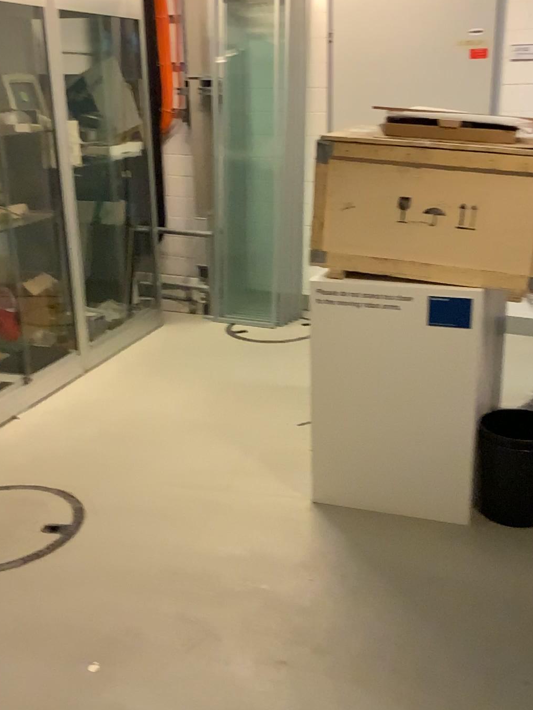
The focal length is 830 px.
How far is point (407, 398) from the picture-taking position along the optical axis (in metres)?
2.92

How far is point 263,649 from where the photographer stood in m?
2.37

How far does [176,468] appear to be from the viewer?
11.5 feet

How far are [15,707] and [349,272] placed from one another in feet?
5.51

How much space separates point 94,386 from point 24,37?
1.86 m

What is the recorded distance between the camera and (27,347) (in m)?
4.29

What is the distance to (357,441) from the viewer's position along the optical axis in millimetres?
3051

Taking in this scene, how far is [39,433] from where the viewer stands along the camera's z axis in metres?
3.90

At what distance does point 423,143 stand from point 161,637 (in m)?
1.76

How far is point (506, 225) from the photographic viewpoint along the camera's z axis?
267 centimetres

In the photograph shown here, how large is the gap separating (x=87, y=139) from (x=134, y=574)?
2.79 m

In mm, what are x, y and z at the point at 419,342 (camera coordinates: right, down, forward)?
(526, -40, 2842)

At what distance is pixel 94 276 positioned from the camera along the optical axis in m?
5.00

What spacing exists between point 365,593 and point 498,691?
546 millimetres

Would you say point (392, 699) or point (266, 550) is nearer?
point (392, 699)

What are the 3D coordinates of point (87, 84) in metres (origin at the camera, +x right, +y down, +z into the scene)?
(-0.99, -1.50, 4.66)

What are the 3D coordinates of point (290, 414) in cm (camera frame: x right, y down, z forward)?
(12, 28, 402)

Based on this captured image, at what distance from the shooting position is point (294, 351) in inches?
196

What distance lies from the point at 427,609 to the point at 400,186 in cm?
136
